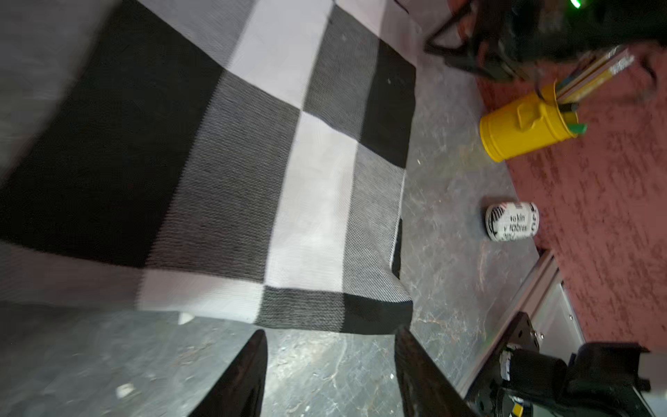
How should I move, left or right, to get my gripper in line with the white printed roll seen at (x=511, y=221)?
It's right for the white printed roll seen at (x=511, y=221).
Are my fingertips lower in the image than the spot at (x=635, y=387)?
No.
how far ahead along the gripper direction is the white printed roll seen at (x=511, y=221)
I'd say 27.1 centimetres.
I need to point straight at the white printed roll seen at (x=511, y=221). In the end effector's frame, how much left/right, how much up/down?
To line the gripper up with the white printed roll seen at (x=511, y=221) in its own frame, it should move 29.8 centimetres right and 10.7 centimetres down.
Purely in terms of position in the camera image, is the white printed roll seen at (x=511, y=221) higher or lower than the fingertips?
The white printed roll seen at (x=511, y=221) is higher in the camera image.
